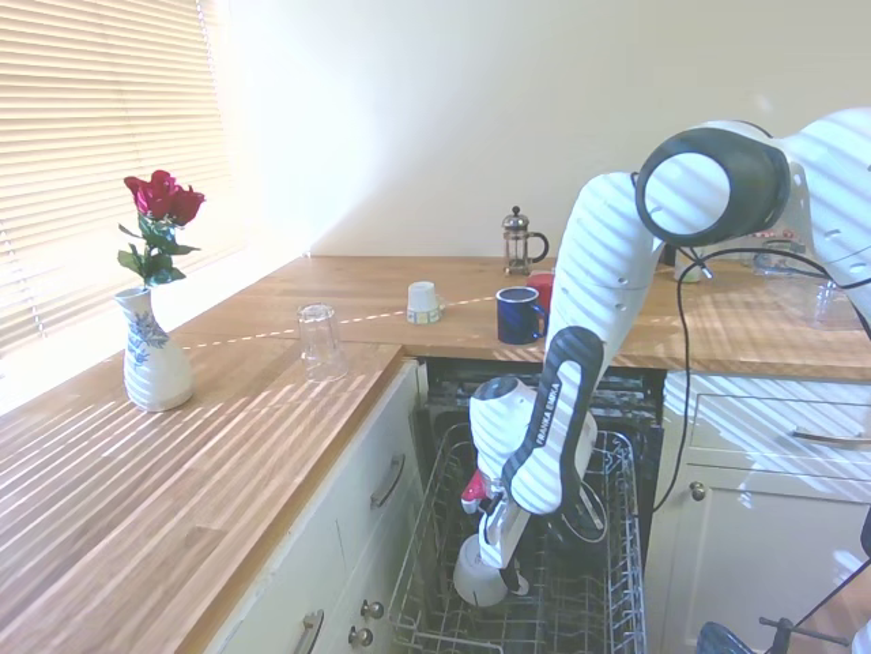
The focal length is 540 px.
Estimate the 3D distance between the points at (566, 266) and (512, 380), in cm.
21.4
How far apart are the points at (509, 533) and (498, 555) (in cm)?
3.9
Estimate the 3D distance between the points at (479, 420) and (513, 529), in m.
0.18
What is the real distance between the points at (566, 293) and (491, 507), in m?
0.34
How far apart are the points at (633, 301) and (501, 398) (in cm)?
22.8
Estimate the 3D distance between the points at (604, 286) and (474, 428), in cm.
29.2
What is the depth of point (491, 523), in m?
0.77
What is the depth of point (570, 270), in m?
0.61
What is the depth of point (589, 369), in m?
0.60
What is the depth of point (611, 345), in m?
0.60
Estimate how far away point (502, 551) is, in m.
0.77
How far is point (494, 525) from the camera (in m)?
0.76
